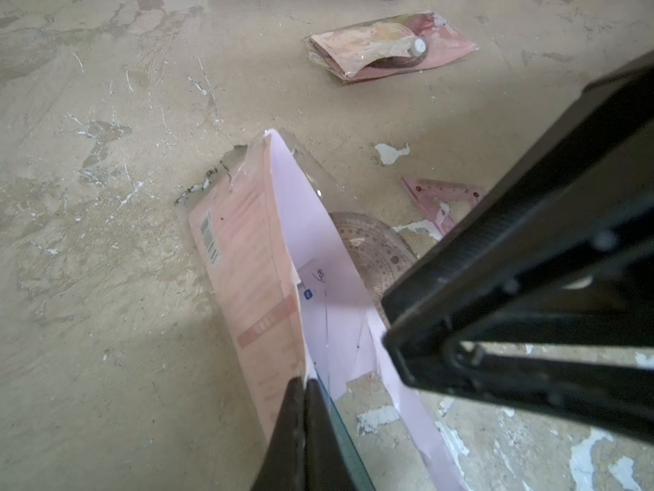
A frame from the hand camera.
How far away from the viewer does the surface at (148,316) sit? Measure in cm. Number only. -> 15.1
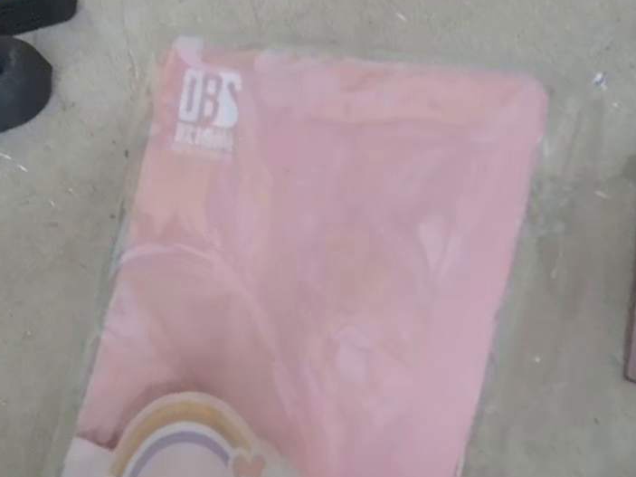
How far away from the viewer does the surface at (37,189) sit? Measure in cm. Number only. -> 19.0
